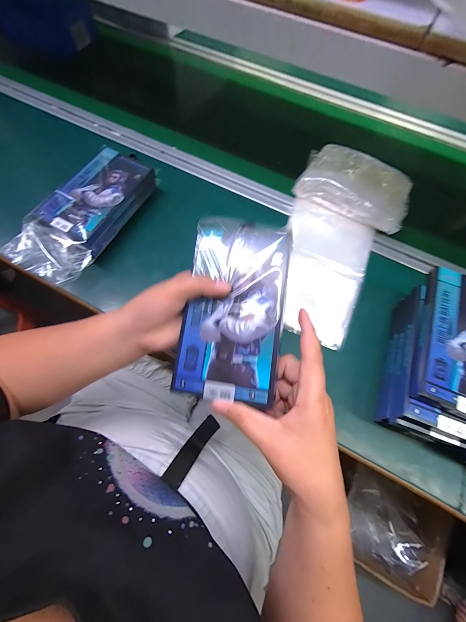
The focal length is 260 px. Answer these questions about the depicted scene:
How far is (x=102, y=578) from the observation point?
0.539 ft

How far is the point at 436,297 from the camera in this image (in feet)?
0.987

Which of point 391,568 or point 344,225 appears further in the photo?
point 391,568

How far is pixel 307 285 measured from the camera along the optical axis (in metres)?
0.381

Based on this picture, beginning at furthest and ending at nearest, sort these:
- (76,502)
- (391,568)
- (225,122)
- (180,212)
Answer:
(225,122) > (391,568) > (180,212) > (76,502)

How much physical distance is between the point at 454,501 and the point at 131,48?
1.291 meters

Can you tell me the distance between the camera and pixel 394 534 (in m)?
0.658

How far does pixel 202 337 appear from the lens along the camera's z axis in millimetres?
248

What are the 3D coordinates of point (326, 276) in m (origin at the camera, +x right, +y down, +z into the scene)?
(0.138, -0.051, 0.385)

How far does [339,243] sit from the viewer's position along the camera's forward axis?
1.344 feet

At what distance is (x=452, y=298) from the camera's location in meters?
0.300

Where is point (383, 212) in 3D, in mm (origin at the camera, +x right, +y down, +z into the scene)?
(231, -151, 401)

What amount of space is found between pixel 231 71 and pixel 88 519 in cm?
104.3

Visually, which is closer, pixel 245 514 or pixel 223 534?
pixel 223 534

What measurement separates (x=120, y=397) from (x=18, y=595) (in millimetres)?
300

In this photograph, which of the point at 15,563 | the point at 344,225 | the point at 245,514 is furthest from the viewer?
the point at 344,225

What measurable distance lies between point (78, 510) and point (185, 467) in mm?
156

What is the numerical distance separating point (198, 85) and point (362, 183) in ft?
2.200

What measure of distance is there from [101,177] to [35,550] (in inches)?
16.96

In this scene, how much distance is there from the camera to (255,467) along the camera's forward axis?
429 millimetres

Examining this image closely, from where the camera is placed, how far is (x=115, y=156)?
1.375ft

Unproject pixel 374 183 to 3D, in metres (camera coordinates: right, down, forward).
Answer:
(0.227, -0.205, 0.420)

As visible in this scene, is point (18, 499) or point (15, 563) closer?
point (15, 563)
